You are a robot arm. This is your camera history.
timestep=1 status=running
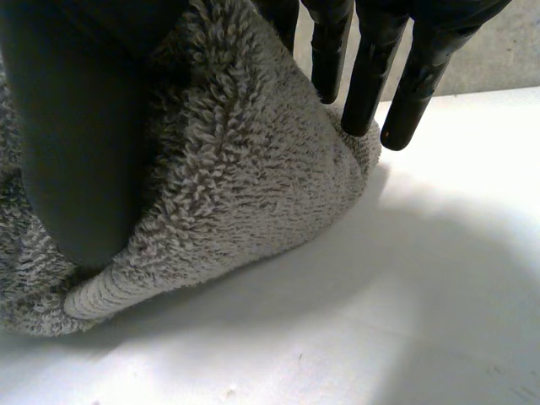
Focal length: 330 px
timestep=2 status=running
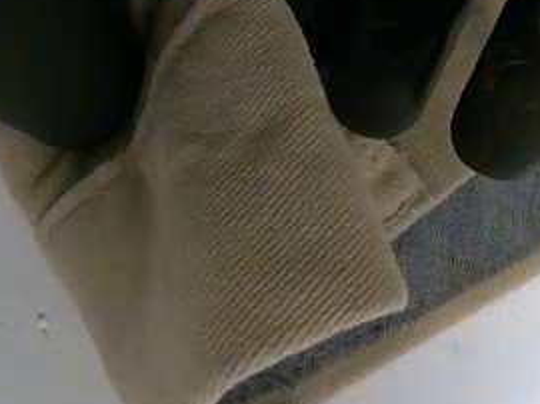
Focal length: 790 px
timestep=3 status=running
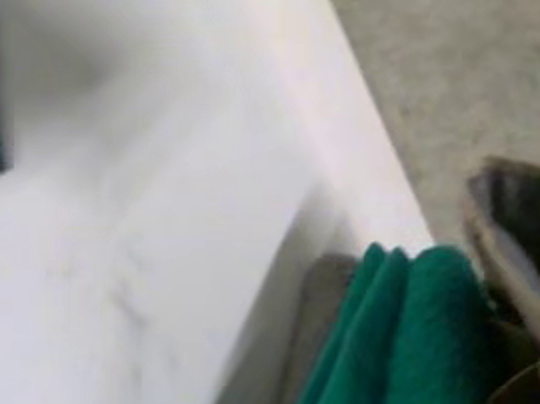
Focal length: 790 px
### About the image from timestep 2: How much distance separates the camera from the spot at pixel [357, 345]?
130mm

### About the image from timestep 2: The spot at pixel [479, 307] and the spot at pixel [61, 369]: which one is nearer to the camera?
The spot at pixel [61, 369]

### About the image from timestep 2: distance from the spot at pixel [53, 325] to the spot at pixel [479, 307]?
72mm

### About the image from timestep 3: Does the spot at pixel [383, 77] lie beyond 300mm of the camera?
Yes

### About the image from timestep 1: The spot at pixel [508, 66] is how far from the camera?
485mm

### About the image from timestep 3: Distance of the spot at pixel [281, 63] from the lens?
429mm

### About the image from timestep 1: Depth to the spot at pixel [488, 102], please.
414mm

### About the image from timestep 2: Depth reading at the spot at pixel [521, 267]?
146mm

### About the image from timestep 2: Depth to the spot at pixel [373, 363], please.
131mm

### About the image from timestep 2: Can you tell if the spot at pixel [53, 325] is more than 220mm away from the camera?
No

